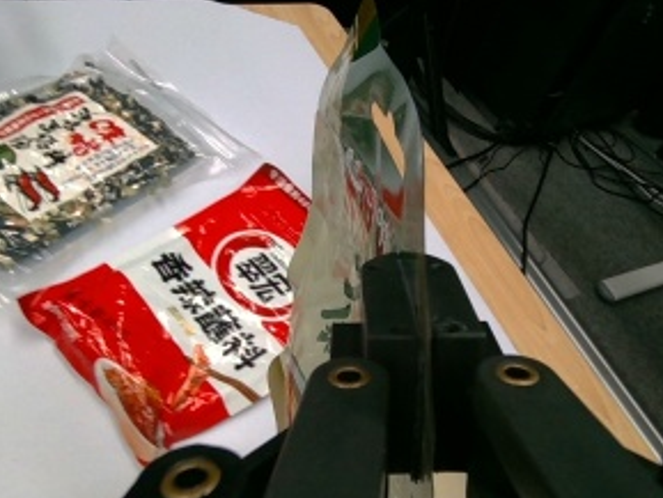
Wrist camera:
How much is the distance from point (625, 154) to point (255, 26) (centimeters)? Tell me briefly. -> The real-world distance between point (625, 154) and point (255, 26) is approximately 173.6 centimeters.
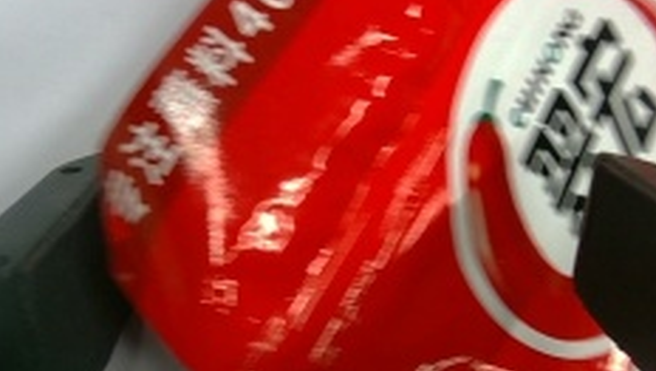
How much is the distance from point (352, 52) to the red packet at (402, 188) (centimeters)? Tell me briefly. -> The real-world distance between point (352, 52) and the red packet at (402, 188) is approximately 2.3 centimeters.
